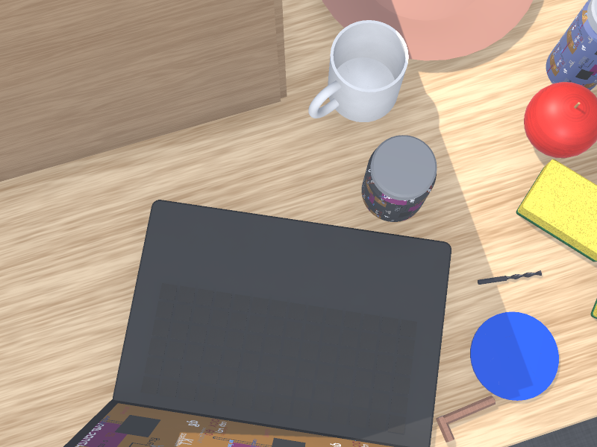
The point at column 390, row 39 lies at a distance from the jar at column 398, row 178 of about 6.4 inches.
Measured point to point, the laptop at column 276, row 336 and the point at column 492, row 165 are 11.7 inches apart.
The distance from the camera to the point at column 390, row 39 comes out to 31.1 inches.
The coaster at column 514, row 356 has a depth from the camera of 30.5 inches.
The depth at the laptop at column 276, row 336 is 30.4 inches.
